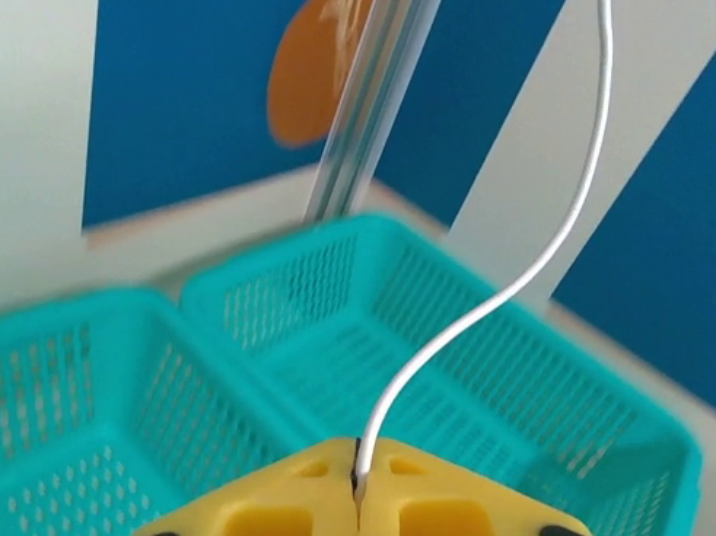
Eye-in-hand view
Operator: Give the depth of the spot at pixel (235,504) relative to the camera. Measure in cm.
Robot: approx. 7.1 cm
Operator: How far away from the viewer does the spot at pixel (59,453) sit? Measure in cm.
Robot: approx. 37.8 cm
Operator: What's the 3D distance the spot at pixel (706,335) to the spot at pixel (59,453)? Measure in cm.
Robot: approx. 47.7 cm
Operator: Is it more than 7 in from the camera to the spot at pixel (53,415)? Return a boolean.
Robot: true
